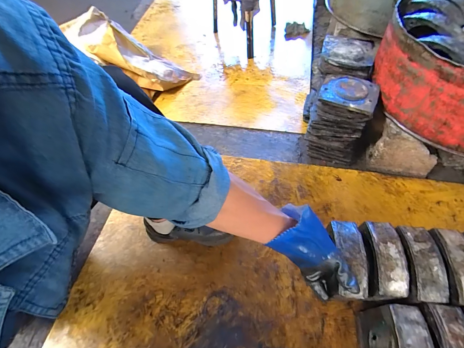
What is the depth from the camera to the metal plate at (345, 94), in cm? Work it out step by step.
Edge pixels: (321, 85), (377, 102)
Physical span across the line of sight ≈ 16.9 cm
Apparent span = √((377 - 321)² + (102 - 85)²) = 59 px
Focal length ≈ 240 px
Distance from the camera = focal length × physical span / apparent span = 240 × 16.9 / 59 = 68.7 cm
